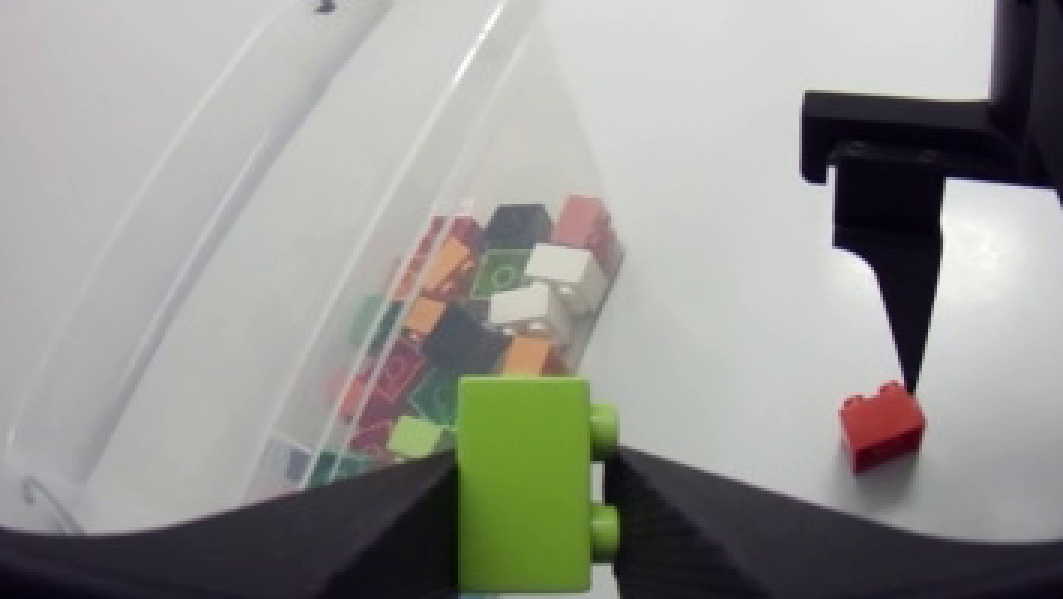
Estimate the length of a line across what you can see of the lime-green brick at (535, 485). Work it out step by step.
True span: about 3.2 cm
Endpoints: (535, 375), (535, 594)
Span in the image = 594 - 375 = 219 px
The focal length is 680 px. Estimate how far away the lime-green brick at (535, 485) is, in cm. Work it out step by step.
Distance = focal length * true span / span in the image = 680 * 3.2 / 219 = 9.9 cm
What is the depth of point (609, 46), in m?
0.481
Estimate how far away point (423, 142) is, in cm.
19.0
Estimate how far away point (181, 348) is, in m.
0.293
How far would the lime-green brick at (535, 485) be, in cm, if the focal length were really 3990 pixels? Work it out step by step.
Distance = focal length * true span / span in the image = 3990 * 3.2 / 219 = 58.3 cm
